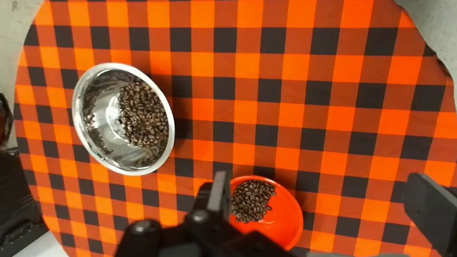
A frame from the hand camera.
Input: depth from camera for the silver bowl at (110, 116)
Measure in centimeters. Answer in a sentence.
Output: In camera coordinates, the silver bowl at (110, 116) has a depth of 61.2 centimeters.
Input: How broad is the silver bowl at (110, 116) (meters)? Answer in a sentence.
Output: The width of the silver bowl at (110, 116) is 0.197 meters.
